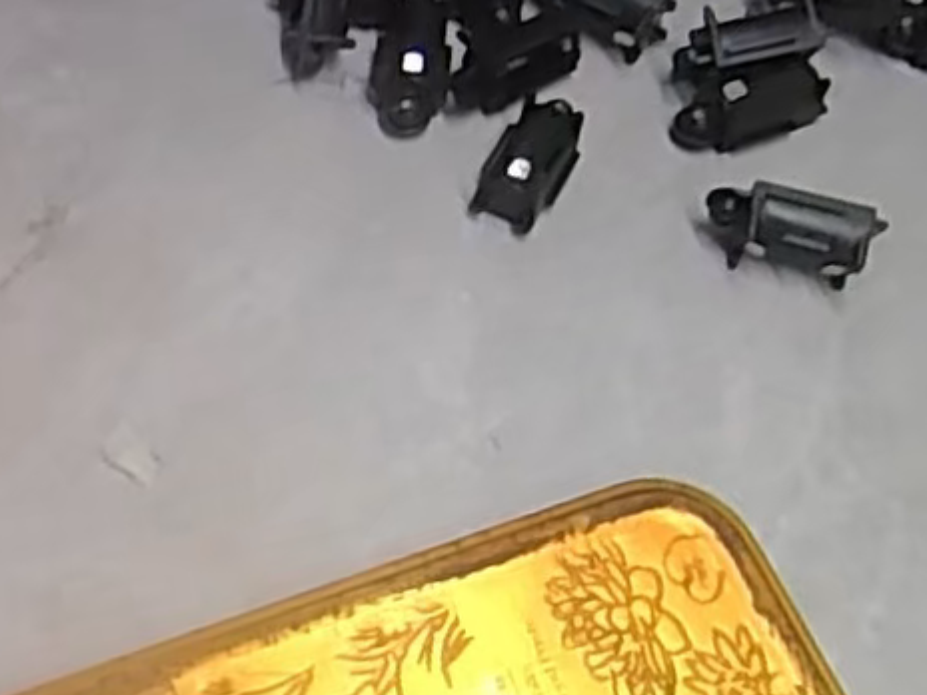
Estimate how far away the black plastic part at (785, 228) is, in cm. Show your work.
Edges: (705, 196), (883, 232)
Actual size ≈ 4.0 cm
Apparent size = √((883 - 705)² + (232 - 196)²) = 182 px
Focal length ≈ 1270 px
Depth = focal length × actual size / apparent size = 1270 × 4.0 / 182 = 27.9 cm
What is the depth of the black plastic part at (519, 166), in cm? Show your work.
Edges: (564, 99), (498, 219)
Actual size ≈ 3.1 cm
Apparent size = √((564 - 498)² + (219 - 99)²) = 137 px
Depth = focal length × actual size / apparent size = 1270 × 3.1 / 137 = 28.7 cm
